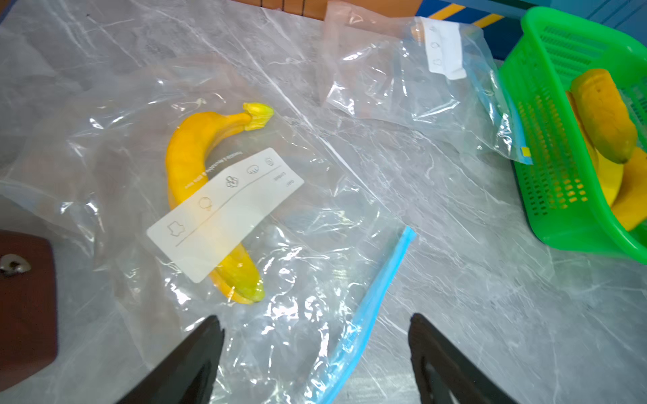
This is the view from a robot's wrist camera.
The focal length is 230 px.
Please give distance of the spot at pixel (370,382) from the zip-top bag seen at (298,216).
6.8 inches

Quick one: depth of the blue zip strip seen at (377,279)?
10.1 inches

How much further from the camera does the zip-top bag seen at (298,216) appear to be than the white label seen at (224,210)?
3.2 inches

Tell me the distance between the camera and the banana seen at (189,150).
8.1 inches

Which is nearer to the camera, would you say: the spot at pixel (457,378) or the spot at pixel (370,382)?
The spot at pixel (457,378)

